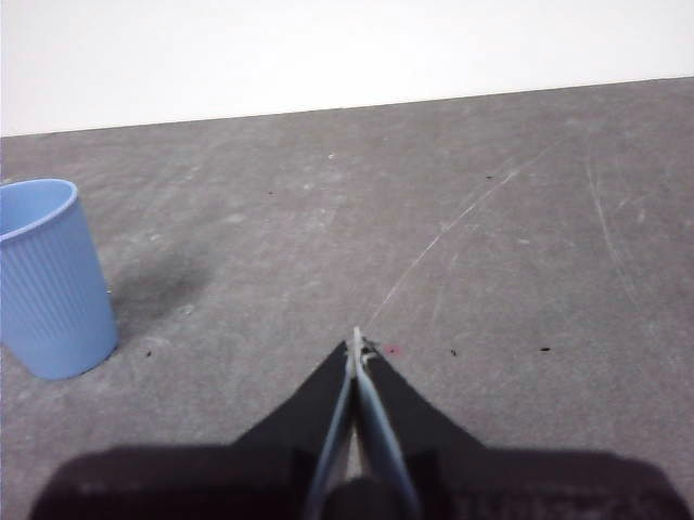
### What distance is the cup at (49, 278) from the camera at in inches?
10.6

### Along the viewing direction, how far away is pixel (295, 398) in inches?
3.7

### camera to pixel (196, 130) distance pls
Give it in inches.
27.6

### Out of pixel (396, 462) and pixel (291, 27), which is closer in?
pixel (396, 462)

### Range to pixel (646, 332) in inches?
11.3

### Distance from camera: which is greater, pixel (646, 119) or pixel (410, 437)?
pixel (646, 119)

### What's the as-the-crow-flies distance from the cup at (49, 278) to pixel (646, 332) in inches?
13.3

